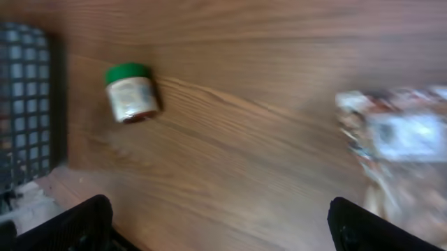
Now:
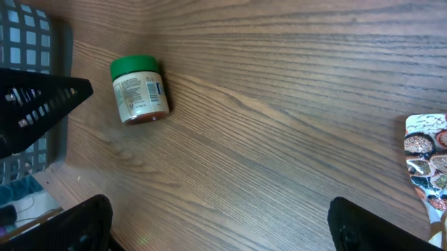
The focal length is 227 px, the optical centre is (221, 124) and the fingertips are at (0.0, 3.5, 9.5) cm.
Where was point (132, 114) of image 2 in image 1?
[126, 115]
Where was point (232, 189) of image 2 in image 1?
[221, 175]
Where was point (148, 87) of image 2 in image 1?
[139, 90]
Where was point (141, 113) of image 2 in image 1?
[135, 113]
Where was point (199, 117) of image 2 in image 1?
[186, 114]
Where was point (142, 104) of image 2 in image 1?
[134, 106]
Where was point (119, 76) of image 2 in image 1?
[113, 82]
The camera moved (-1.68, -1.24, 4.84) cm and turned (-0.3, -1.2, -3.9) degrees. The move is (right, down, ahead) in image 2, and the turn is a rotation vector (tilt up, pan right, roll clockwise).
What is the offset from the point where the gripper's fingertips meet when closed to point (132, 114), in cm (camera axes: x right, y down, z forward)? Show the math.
Match in image 1: (126, 115)
Lens distortion: small
Without the rotation = (126, 115) rotated by (0.3, 1.2, 3.9) degrees = (132, 108)
Disparity in y = 108 - 114 = -6 px, too small to triangulate
Depth by eye: about 29.6 cm
Right of the camera = (x - centre x) * depth / focal length = (132 - 221) * 29.6 / 227 = -11.6 cm
Down from the camera = (y - centre y) * depth / focal length = (114 - 124) * 29.6 / 227 = -1.3 cm
Offset = (right, down, depth) - fingertips = (-11.6, -1.3, 29.6) - (0.0, 3.5, 9.5) = (-11.6, -4.8, 20.1) cm
Is that point where the fingertips would close? no
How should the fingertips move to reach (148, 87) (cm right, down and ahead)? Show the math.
Match in image 1: (139, 90)
Lens distortion: small
Without the rotation = (139, 90) rotated by (0.3, 1.2, 3.9) degrees = (147, 84)
Disparity in y = 84 - 87 = -3 px, too small to triangulate
Depth by eye: about 29.8 cm
Right of the camera = (x - centre x) * depth / focal length = (148 - 221) * 29.8 / 227 = -9.6 cm
Down from the camera = (y - centre y) * depth / focal length = (87 - 124) * 29.8 / 227 = -4.9 cm
Offset = (right, down, depth) - fingertips = (-9.6, -4.9, 29.8) - (0.0, 3.5, 9.5) = (-9.6, -8.4, 20.3) cm
Is that point where the fingertips would close? no
